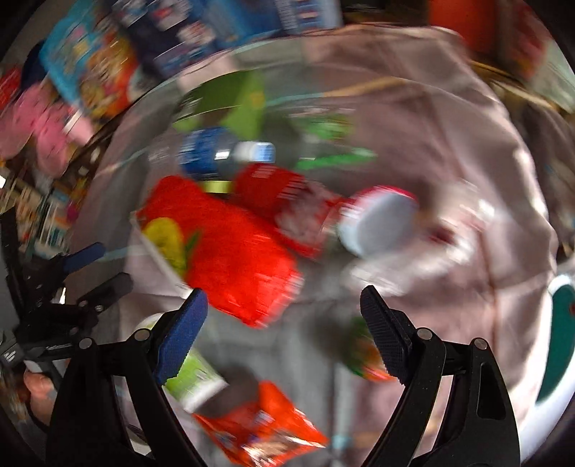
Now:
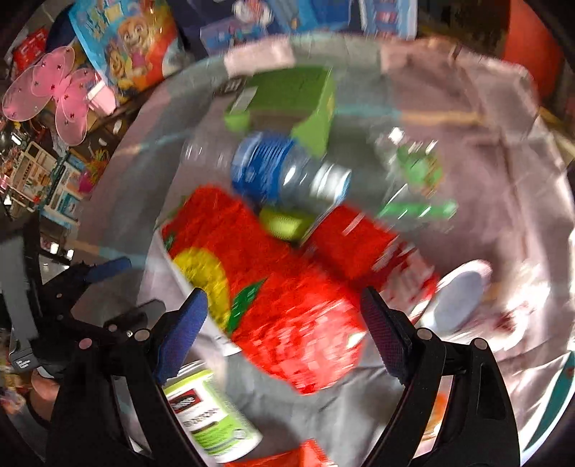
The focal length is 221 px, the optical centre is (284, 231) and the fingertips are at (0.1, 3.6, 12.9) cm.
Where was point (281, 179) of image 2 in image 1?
[214, 156]
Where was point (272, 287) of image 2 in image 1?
[213, 230]
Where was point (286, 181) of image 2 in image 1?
[219, 156]
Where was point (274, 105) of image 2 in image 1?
[211, 106]
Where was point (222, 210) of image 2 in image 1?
[177, 187]
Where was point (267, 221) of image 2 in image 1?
[207, 187]
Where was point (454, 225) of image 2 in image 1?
[373, 167]
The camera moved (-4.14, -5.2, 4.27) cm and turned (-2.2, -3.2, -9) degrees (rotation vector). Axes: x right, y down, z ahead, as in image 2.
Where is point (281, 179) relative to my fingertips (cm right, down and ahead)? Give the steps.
Match in image 1: (214, 156)
Lens distortion: too large to triangulate
Depth ≈ 15.3 cm
Right of the camera = (x − centre x) × depth ÷ focal length = (281 − 284) × 15.3 ÷ 221 = -0.2 cm
Down from the camera = (y − centre y) × depth ÷ focal length = (179 − 231) × 15.3 ÷ 221 = -3.6 cm
From the fingertips = (right, down, depth) − fingertips = (-0.2, -3.6, 15.3) − (0.1, 3.6, 12.9) = (-0.3, -7.2, 2.4) cm
If I closed now, would that point be between the fingertips? no
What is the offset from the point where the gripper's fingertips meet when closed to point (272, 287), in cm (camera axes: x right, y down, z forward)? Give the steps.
Match in image 1: (213, 230)
Lens distortion: small
Corrected for the turn = (213, 230) rotated by (2.2, 3.2, 9) degrees = (228, 212)
Shift in y = 212 − 287 = -75 px
Pixels from centre = 212 − 231 = -19 px
Depth = (focal length × move down − pixels from centre × move ahead) ÷ shift = (221 × (-5.2) − (-19) × 4.27) ÷ (-75) = (-1149.2 − (-81.13)) ÷ (-75) = -1068.07 ÷ (-75) = 14.2 cm
Right of the camera = (x − centre x) × depth ÷ focal length = (272 − 284) × 14.2 ÷ 221 = -0.8 cm
Down from the camera = (y − centre y) × depth ÷ focal length = (287 − 231) × 14.2 ÷ 221 = 3.6 cm
From the fingertips = (right, down, depth) − fingertips = (-0.8, 3.6, 14.2) − (0.1, 3.6, 12.9) = (-0.9, 0.0, 1.3) cm
If I closed now, would that point be between the fingertips? maybe
